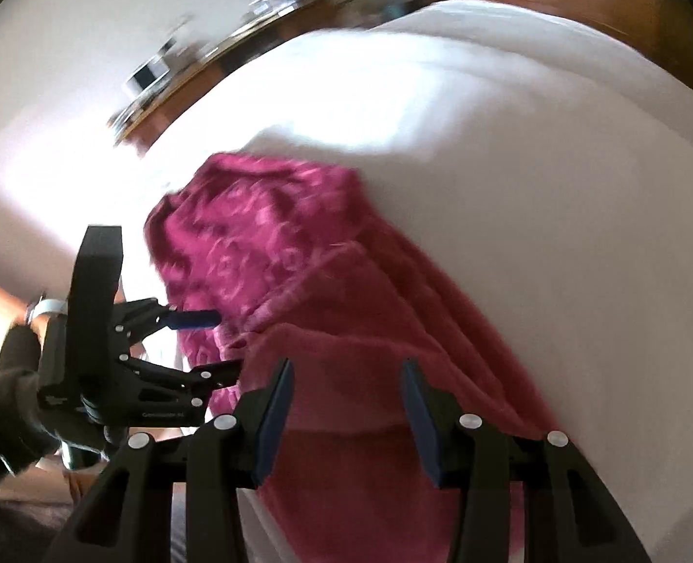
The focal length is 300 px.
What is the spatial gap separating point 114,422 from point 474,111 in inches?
17.19

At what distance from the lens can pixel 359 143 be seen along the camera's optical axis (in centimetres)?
33.9

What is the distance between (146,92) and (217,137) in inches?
66.65

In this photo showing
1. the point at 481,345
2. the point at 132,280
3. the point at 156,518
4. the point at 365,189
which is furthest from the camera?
the point at 132,280

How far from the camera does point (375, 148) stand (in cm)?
32.6

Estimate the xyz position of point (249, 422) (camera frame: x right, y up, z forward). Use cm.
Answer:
(-3.0, -4.2, 8.1)

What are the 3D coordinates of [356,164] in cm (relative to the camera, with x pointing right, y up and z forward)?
(1.2, 13.4, 32.7)

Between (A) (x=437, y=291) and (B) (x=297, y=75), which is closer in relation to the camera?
(A) (x=437, y=291)

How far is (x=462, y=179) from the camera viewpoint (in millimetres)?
264

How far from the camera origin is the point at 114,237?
12.1cm

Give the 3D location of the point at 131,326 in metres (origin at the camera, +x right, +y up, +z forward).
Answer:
(-0.166, -0.033, 0.187)

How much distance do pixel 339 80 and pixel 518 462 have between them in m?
0.531

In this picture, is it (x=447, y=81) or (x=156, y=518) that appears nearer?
(x=156, y=518)

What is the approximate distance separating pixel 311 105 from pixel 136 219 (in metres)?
0.430

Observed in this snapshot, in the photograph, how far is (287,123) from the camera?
428 millimetres

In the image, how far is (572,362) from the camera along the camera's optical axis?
0.172m

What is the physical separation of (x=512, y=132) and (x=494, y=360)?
241 millimetres

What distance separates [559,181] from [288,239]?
275 millimetres

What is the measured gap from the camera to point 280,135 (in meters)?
0.422

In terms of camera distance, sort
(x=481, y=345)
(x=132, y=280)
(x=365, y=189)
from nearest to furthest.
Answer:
1. (x=481, y=345)
2. (x=365, y=189)
3. (x=132, y=280)

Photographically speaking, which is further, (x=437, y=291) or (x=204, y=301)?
(x=204, y=301)

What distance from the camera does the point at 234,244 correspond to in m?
0.337

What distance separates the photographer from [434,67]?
34.8cm
